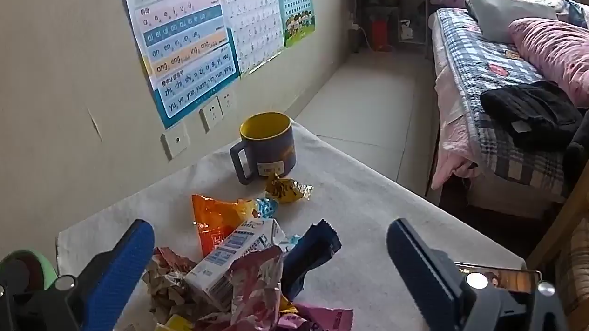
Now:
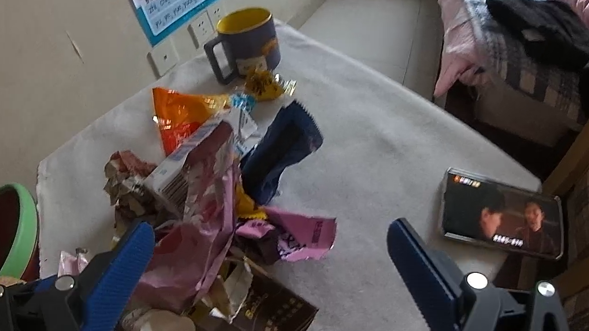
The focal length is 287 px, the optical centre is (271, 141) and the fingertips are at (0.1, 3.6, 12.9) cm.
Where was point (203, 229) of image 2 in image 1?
[257, 326]
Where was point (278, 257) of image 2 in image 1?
out of view
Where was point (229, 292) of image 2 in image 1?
out of view
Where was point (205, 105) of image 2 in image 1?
[238, 212]
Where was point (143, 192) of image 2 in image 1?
[183, 286]
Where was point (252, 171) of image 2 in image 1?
[287, 276]
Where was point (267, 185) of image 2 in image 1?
[295, 285]
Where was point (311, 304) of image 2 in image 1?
out of view
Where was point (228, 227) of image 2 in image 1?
[275, 323]
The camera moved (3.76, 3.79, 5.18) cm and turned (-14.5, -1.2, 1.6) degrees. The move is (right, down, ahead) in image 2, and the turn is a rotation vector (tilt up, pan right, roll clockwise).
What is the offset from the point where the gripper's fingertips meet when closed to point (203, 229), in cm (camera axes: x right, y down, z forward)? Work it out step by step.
Same point in image 1: (257, 326)
Lens distortion: significant, but it mostly cancels in the depth
Corrected for the turn = (257, 326) rotated by (14.5, 1.2, -1.6) degrees = (268, 236)
Parallax in x = 268 - 203 = 65 px
Pixels from centre = 268 - 271 = -3 px
Depth = (focal length * move right - pixels from centre * move ahead) / parallax = (287 * 3.76 - (-3) * 5.18) / 65 = (1079.12 - (-15.54)) / 65 = 1094.66 / 65 = 16.8 cm
Right of the camera ≈ -4.2 cm
Down from the camera ≈ 5.4 cm
From the fingertips = (right, down, depth) - fingertips = (-4.2, 5.4, 16.8) - (0.1, 3.6, 12.9) = (-4.3, 1.8, 3.9) cm
Is that point where the fingertips would close? no
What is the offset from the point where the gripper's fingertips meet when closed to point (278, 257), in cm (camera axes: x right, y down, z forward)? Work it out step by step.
Same point in image 1: out of view, so can't triangulate
Depth ≈ 19.7 cm
Right of the camera ≈ 0.5 cm
Down from the camera ≈ 8.5 cm
From the fingertips = (right, down, depth) - fingertips = (0.5, 8.5, 19.7) - (0.1, 3.6, 12.9) = (0.4, 4.9, 6.8) cm
Is that point where the fingertips would close? no
